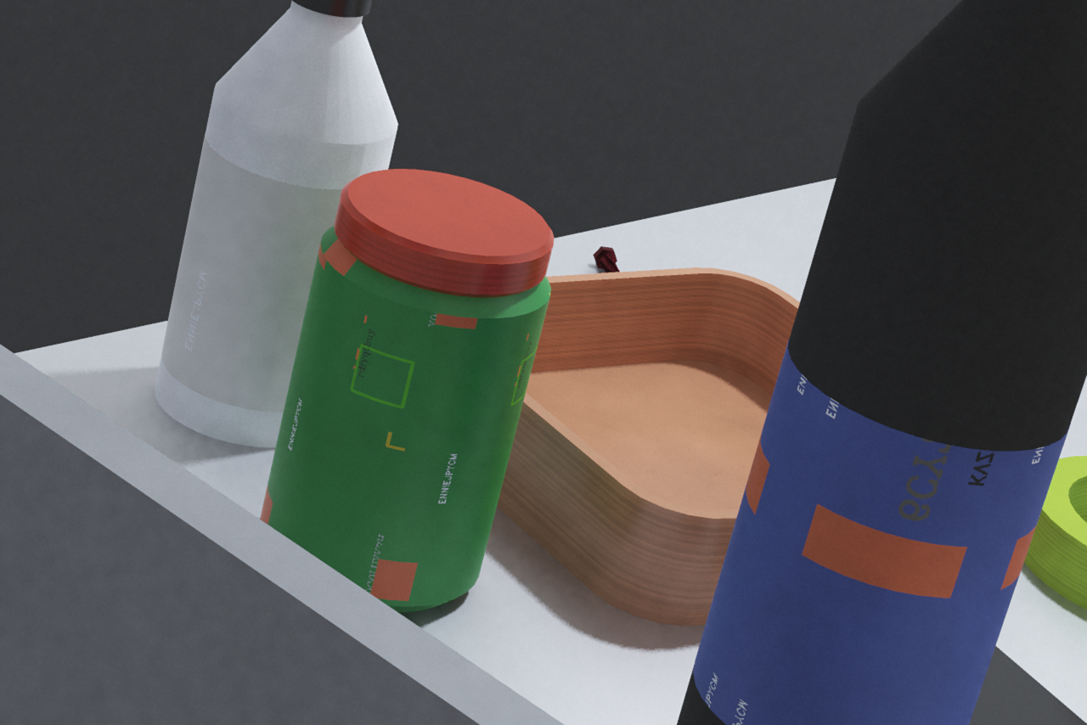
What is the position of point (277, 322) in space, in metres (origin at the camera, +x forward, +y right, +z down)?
(1.088, -0.097, -0.015)

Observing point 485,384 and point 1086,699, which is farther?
point 1086,699

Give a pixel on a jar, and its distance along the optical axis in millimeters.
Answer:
(410, 382), 977 millimeters

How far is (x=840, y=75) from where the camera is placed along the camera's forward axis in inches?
159.03

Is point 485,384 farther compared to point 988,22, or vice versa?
point 485,384

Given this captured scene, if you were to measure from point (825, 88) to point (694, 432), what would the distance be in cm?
281.0

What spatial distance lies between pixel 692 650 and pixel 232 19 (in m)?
2.709

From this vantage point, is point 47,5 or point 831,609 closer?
point 831,609

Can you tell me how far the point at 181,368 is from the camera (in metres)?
1.107

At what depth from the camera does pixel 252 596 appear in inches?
30.49

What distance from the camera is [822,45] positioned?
4.145 meters

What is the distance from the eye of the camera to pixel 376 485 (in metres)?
0.993

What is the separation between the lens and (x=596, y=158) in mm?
3520

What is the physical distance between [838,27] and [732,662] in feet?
11.120

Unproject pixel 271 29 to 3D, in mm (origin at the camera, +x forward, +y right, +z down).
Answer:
(1076, -98, -119)

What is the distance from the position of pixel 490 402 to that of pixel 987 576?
186 mm

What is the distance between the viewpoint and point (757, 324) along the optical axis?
1258 millimetres

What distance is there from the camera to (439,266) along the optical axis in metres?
0.964
